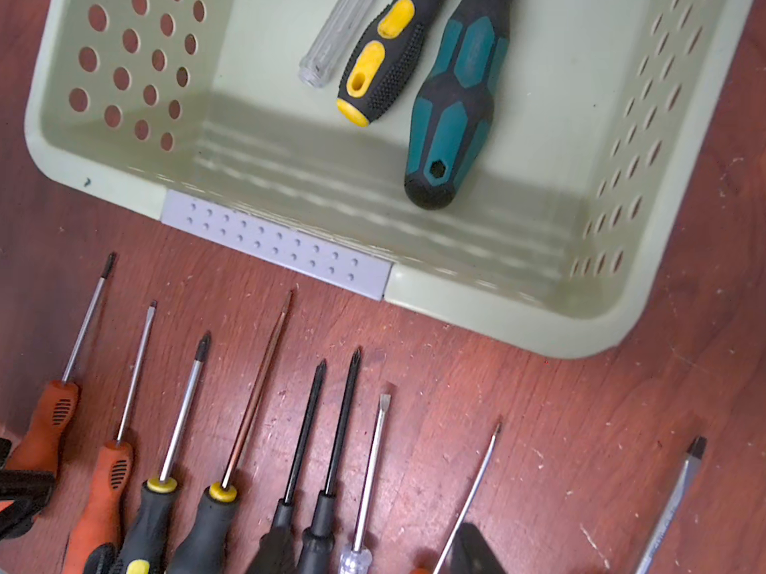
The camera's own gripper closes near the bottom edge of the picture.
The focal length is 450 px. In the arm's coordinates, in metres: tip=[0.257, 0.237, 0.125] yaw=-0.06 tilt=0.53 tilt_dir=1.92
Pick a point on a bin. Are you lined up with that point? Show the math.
Bin: pixel (520, 312)
Spot straight below the gripper: (442, 423)
Offset right in the picture ≈ 0.029 m
Offset up in the picture ≈ 0.048 m
Picture right, in the arm's axes = (cos(yaw), sin(yaw)) = (cos(-0.06), sin(-0.06)) = (0.998, -0.060)
Picture up, in the arm's axes = (-sin(yaw), cos(yaw)) = (0.060, 0.998)
Move = offset right · picture right + offset up · picture up = 0.029 · (0.998, -0.060) + 0.048 · (0.060, 0.998) = (0.032, 0.046) m
Goal = tip + move = (0.257, 0.237) + (0.032, 0.046) = (0.289, 0.283) m
Length of the move = √(0.032² + 0.046²) = 0.056 m
Lined up (within 0.02 m)? 0.056 ≥ 0.02, so no
